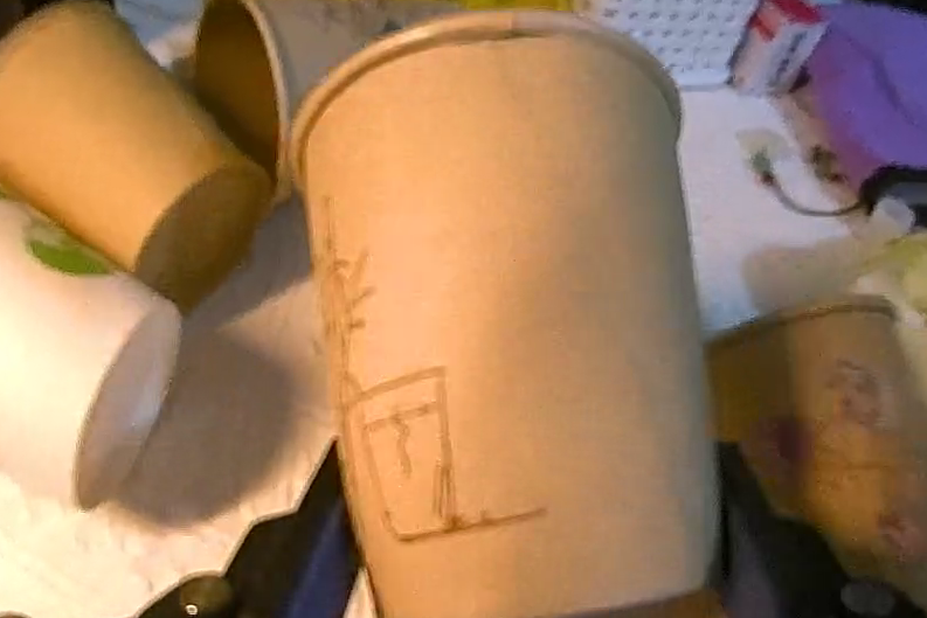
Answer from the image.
- If objects were handed over in order from the top of the image to the bottom, which of the brown paper cup at (x=816, y=391) or the tan paper cup at (x=485, y=169) would be handed over last?
- The brown paper cup.
- If the image were rotated by 180 degrees, would the brown paper cup at (x=816, y=391) lie to the left or right of the tan paper cup at (x=485, y=169)?
- Left.
- Reading the image from right to left, which do you come to first, the brown paper cup at (x=816, y=391) or the tan paper cup at (x=485, y=169)?
- The brown paper cup.
